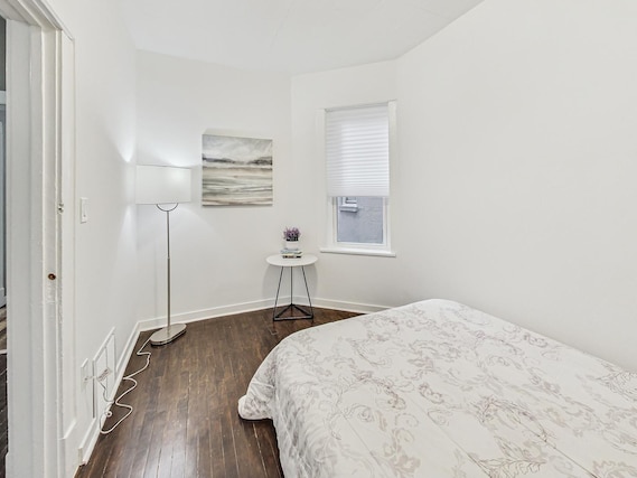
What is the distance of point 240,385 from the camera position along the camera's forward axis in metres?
1.97

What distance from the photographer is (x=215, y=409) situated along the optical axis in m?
1.73

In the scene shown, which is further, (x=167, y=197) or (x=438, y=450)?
(x=167, y=197)

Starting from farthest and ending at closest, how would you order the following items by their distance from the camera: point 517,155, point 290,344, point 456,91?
1. point 456,91
2. point 517,155
3. point 290,344

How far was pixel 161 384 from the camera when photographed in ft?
6.45

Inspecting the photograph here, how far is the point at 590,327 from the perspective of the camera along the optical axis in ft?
5.33

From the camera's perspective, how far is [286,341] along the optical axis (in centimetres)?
165

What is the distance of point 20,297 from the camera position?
1100 mm

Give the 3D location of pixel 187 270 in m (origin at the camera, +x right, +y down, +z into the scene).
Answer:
(-1.31, 0.31, 2.98)

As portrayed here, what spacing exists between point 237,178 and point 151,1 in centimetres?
150

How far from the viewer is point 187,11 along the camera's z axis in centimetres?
221

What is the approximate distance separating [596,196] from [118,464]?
2682 millimetres

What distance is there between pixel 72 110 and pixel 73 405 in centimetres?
125

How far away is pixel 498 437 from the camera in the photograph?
97 centimetres

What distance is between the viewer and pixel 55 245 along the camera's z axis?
113 cm

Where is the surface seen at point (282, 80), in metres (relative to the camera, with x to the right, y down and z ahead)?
(-0.39, -1.72, 3.25)

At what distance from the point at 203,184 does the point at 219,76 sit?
111cm

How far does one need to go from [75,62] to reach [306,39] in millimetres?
1903

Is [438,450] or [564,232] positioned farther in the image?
[564,232]

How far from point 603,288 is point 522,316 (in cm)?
49

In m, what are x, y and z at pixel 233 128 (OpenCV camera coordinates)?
(-0.88, -1.15, 3.09)

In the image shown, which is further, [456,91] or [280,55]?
[280,55]

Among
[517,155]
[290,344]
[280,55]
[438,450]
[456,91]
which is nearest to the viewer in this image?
[438,450]
